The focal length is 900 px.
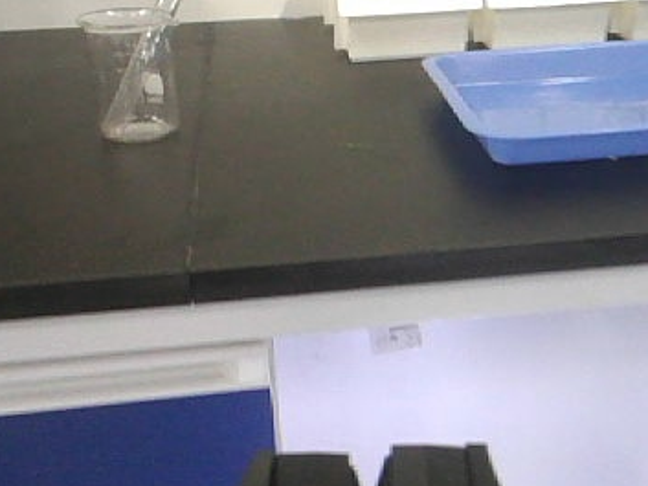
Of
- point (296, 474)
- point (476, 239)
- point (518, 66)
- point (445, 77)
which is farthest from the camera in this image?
point (518, 66)

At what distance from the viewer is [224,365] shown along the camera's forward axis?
24.06 inches

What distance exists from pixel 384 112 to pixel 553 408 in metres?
0.463

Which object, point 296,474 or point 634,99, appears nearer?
point 296,474

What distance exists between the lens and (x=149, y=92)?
773 millimetres

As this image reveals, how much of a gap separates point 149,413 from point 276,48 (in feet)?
1.859

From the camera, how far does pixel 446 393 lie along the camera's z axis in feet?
3.467

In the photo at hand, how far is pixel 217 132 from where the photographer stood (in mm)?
797

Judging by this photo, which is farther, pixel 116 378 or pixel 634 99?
pixel 634 99

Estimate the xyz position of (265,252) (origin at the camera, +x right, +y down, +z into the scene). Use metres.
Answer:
(-0.037, 0.006, 0.578)

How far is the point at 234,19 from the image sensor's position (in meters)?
1.224

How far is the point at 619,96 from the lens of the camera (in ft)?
2.770

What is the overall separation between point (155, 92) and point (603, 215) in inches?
15.23

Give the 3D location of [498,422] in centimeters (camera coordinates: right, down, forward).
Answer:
(21.1, 21.8, 108.1)

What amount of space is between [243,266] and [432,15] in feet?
1.677

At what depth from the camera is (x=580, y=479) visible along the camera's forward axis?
1129 millimetres

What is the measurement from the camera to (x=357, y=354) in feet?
3.358

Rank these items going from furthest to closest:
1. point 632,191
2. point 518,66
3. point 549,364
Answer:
point 549,364, point 518,66, point 632,191

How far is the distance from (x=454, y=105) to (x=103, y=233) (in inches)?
11.92

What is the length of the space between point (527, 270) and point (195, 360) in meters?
0.227

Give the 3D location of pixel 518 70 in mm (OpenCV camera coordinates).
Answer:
(188, -166, 877)

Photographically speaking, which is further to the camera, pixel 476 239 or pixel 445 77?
pixel 445 77

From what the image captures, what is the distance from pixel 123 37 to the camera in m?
0.746
